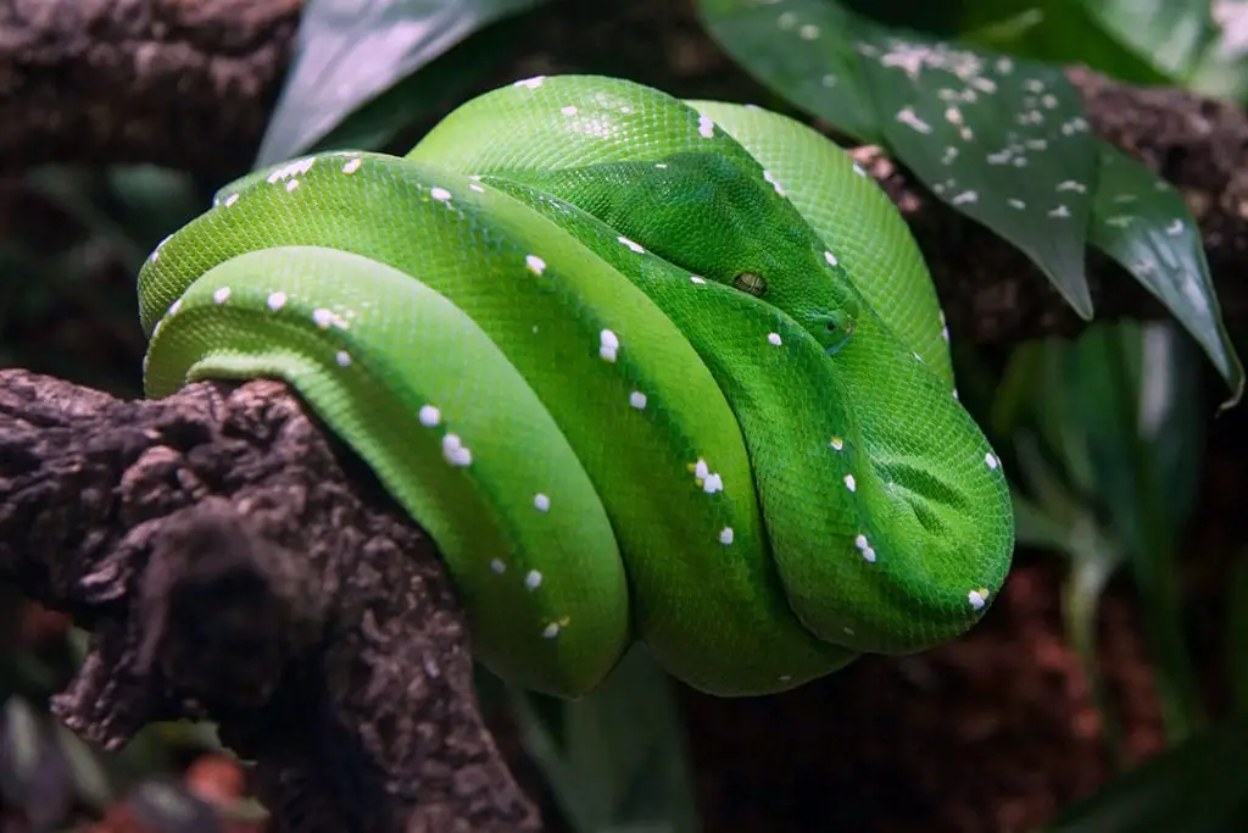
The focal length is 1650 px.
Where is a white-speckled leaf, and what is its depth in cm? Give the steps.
Location: (993, 144)
Opposite edges: (869, 27), (1091, 316)
Size in pixels = sqrt((1091 - 869)**2 + (316 - 27)**2) = 364 px
Actual size ~ 10.0 cm
Distance from the camera = focal length * actual size / size in pixels = 1650 * 10.0 / 364 = 45.3 cm
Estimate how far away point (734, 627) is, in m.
0.334
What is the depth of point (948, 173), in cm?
44.0
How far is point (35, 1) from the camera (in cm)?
49.4
